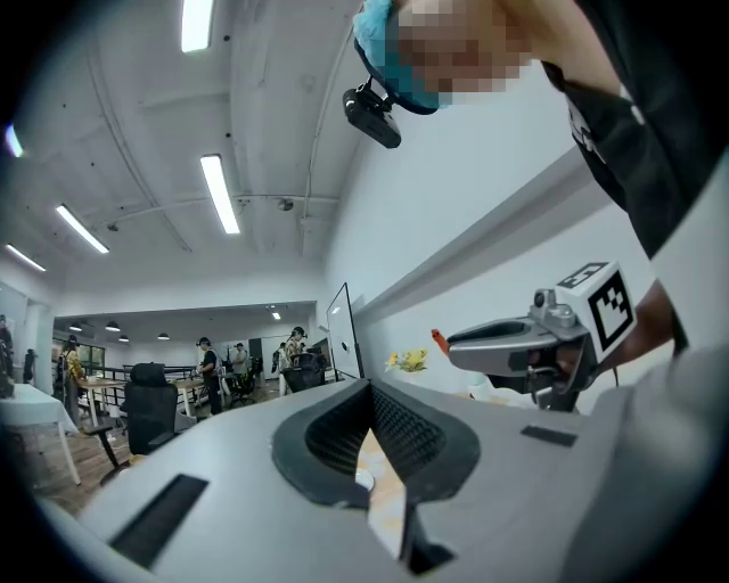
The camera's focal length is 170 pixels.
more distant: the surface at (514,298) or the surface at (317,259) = the surface at (317,259)
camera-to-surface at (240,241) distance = 2.80 metres
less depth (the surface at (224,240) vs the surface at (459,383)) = the surface at (459,383)
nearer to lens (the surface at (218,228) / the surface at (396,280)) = the surface at (396,280)
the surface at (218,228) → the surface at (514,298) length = 3.82 metres
